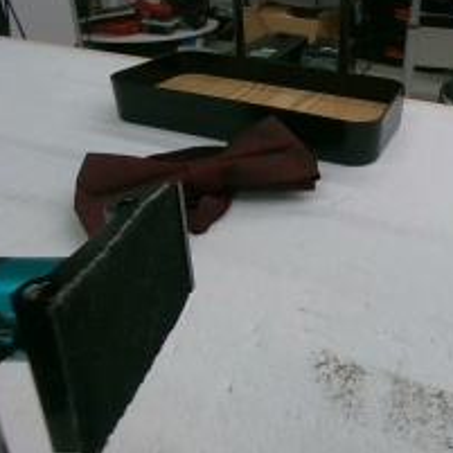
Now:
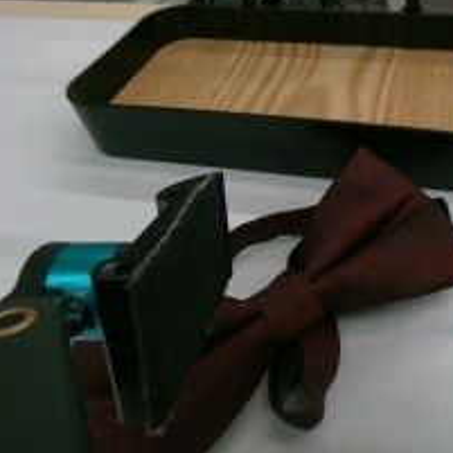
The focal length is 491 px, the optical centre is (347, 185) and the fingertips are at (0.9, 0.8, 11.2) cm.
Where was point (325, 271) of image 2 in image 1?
[229, 158]
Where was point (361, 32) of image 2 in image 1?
[308, 81]
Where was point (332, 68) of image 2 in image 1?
[284, 98]
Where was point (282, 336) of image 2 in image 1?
[195, 185]
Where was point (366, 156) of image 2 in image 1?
[274, 120]
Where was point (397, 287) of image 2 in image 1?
[266, 174]
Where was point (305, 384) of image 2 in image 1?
[199, 208]
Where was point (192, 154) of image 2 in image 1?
[176, 125]
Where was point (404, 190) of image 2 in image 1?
[290, 139]
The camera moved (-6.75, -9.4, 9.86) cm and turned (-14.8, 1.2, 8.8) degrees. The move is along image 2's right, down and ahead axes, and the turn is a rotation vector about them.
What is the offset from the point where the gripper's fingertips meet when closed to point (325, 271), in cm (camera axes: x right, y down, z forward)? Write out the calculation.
Match in image 1: (229, 158)
Lens distortion: small
Corrected for the turn = (229, 158) rotated by (14.8, -1.2, -8.8) degrees = (200, 47)
Parallax in y = 47 - 271 = -224 px
Pixels from centre = 47 - 185 = -138 px
Depth = (focal length × move down - pixels from centre × move ahead) / parallax = (491 × (-9.4) - (-138) × 9.86) / (-224) = (-4615.4 - (-1360.68)) / (-224) = -3254.72 / (-224) = 14.5 cm
Right of the camera = (x - centre x) × depth / focal length = (325 - 347) × 14.5 / 491 = -0.6 cm
Down from the camera = (y - centre y) × depth / focal length = (271 - 185) × 14.5 / 491 = 2.5 cm
Offset = (right, down, depth) - fingertips = (-0.6, 2.5, 14.5) - (0.9, 0.8, 11.2) = (-1.5, 1.7, 3.3) cm
Would the fingertips close on that exact spot? no
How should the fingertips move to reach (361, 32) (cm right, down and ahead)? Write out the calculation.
Match in image 1: (308, 81)
Lens distortion: small
Corrected for the turn = (308, 81) rotated by (14.8, -1.2, -8.8) degrees = (266, -53)
Parallax in x = 266 - 361 = -95 px
Pixels from centre = 266 - 347 = -81 px
Depth = (focal length × move right - pixels from centre × move ahead) / parallax = (491 × (-6.75) - (-81) × 9.86) / (-95) = (-3314.25 - (-798.66)) / (-95) = -2515.59 / (-95) = 26.5 cm
Right of the camera = (x - centre x) × depth / focal length = (361 - 347) × 26.5 / 491 = 0.8 cm
Down from the camera = (y - centre y) × depth / focal length = (32 - 185) × 26.5 / 491 = -8.3 cm
Offset = (right, down, depth) - fingertips = (0.8, -8.3, 26.5) - (0.9, 0.8, 11.2) = (-0.1, -9.1, 15.3) cm
Would the fingertips close on that exact spot? no
